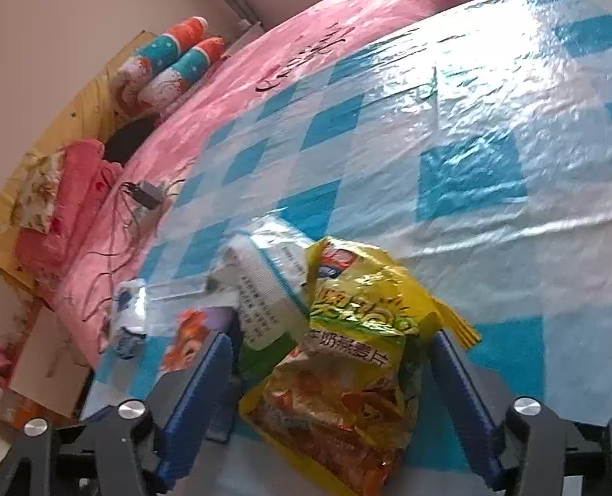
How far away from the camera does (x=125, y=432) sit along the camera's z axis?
0.066m

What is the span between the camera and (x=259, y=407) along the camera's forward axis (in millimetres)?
138

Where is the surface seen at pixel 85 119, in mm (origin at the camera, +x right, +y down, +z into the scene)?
(-1430, -810, 1905)

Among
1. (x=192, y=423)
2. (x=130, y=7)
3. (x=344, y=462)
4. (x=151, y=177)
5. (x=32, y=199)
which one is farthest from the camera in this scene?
(x=130, y=7)

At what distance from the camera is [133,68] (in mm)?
1680

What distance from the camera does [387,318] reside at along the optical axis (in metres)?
0.116

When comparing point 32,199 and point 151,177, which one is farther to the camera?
point 32,199

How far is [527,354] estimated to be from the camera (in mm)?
105

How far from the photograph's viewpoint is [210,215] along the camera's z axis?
0.343m

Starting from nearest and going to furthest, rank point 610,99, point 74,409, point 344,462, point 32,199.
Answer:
point 344,462 → point 610,99 → point 32,199 → point 74,409

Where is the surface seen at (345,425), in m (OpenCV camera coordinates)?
(0.012, 0.058, 0.107)

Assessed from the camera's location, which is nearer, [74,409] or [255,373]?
[255,373]

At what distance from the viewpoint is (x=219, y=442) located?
0.167m

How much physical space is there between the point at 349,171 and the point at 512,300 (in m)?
0.146

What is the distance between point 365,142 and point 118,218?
3.755ft

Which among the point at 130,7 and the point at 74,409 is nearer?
the point at 74,409

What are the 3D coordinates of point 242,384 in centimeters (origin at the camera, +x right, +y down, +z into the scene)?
(-3.3, 6.9, 17.3)

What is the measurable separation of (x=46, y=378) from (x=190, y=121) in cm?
151.1

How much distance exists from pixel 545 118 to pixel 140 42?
280.5 centimetres

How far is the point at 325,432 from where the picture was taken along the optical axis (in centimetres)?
11.3

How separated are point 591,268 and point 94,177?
1.911 m

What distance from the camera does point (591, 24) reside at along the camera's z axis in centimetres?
16.5

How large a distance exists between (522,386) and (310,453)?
0.255 feet
